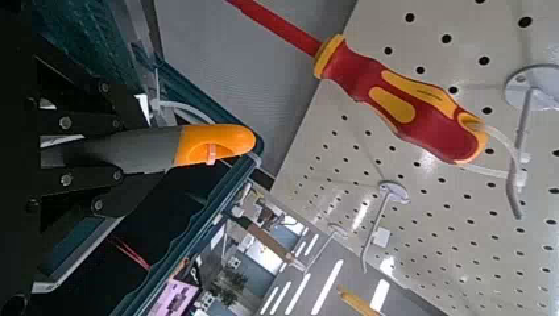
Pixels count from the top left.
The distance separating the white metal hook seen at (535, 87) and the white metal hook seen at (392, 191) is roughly 17.6 centimetres.
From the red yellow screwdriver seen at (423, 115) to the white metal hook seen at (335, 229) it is 37.2 centimetres.
